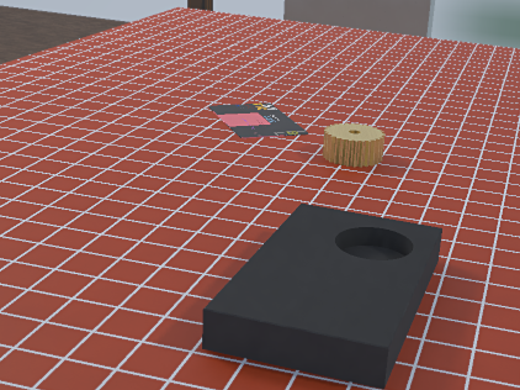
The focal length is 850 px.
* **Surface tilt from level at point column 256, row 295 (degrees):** 0
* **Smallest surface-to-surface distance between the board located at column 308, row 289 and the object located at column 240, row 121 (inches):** 6.8
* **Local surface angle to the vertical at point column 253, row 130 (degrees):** 90
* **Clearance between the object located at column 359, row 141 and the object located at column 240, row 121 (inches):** 1.4
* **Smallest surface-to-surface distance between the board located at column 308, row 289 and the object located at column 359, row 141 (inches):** 4.8
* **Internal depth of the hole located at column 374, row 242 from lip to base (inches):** 0.4
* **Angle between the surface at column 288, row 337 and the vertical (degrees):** 0
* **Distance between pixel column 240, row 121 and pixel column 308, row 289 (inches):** 12.2
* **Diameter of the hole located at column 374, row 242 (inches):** 1.5
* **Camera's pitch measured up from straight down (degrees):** 69
